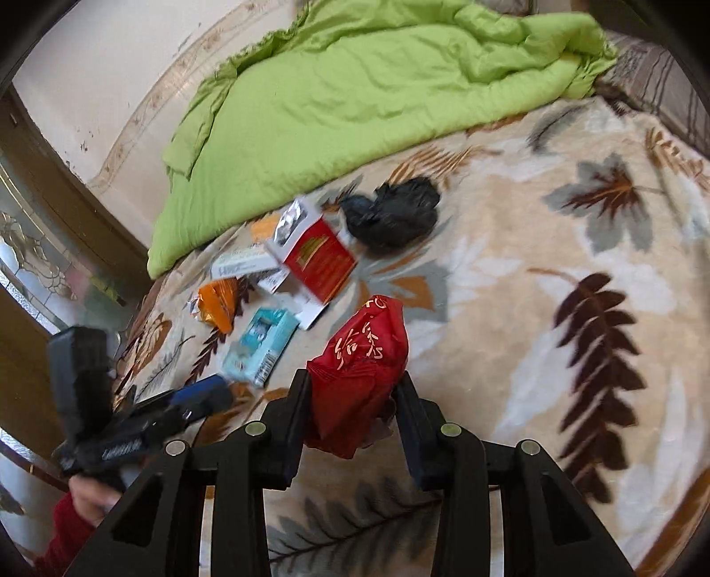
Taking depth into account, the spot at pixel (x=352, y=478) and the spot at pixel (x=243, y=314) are 24.3 cm apart.
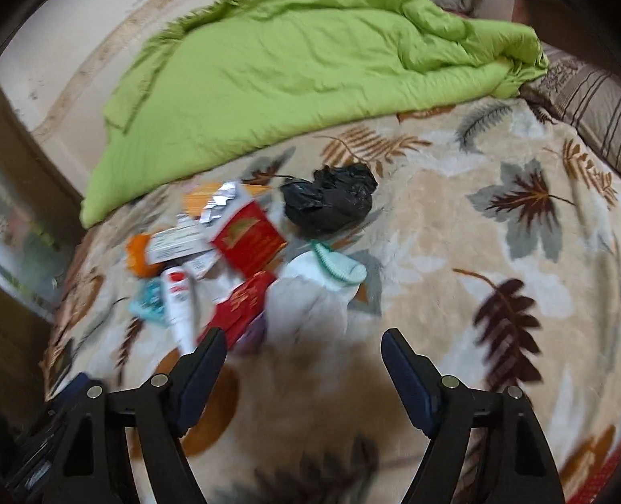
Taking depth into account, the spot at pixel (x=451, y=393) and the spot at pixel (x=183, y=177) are 53.3 cm apart.
